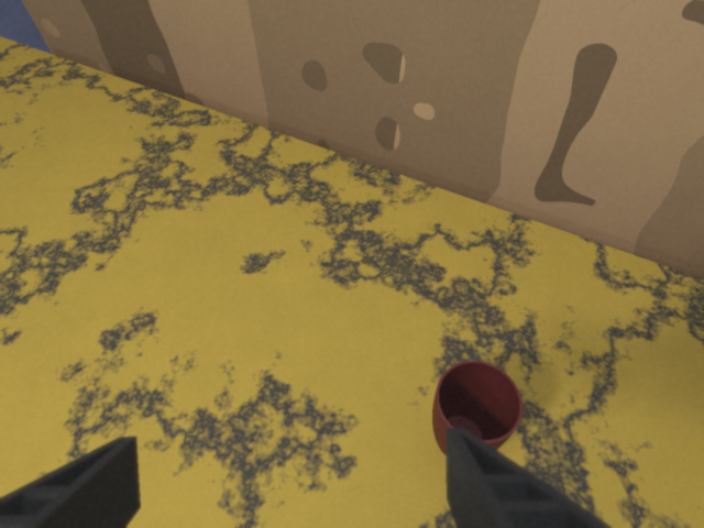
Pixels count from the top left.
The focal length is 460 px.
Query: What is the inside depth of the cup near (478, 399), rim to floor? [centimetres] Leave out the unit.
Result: 8.5
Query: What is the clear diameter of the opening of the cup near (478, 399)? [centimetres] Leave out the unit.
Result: 5.6
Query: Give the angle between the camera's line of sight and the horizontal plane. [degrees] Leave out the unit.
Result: 52
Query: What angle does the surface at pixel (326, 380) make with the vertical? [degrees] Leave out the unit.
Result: 90
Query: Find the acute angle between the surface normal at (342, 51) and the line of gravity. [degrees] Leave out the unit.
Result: 90
